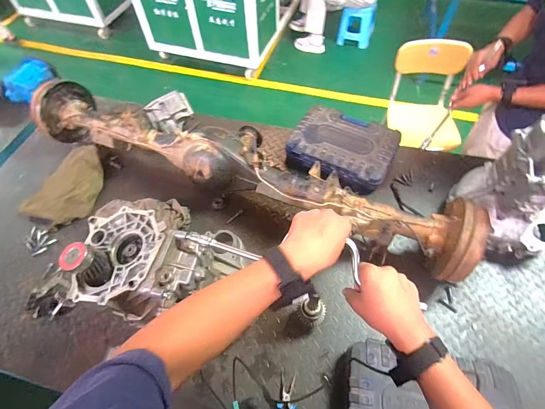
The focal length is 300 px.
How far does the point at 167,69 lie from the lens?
2180mm

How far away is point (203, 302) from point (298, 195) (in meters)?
0.578

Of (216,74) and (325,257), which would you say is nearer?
(325,257)

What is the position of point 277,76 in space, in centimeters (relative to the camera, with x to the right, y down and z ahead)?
(3.9, -92.6, 219.8)

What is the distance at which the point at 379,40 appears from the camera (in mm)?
2223

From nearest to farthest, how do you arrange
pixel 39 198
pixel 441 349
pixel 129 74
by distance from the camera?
pixel 441 349 < pixel 39 198 < pixel 129 74

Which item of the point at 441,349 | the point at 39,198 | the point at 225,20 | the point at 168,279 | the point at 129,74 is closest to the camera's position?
the point at 441,349

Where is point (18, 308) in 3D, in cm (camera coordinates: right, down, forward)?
(-71.8, 29.5, 86.3)

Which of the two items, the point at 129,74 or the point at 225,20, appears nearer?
the point at 225,20

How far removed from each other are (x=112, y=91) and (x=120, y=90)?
2.97 inches

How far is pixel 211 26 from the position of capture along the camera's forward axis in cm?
194.7

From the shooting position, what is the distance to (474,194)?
2.918 feet

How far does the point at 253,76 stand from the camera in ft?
7.137

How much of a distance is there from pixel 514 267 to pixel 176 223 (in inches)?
39.75

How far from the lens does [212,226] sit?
1019 mm

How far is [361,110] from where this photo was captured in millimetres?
2031

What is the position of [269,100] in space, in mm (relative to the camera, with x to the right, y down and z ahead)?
(-25, -799, 2332)

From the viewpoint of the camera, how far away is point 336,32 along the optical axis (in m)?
2.224

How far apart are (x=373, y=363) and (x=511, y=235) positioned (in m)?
0.530

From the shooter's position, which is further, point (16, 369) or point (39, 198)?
point (39, 198)

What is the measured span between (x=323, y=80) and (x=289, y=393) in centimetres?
219.3

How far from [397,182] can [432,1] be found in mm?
1807

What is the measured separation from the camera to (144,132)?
97.4 cm
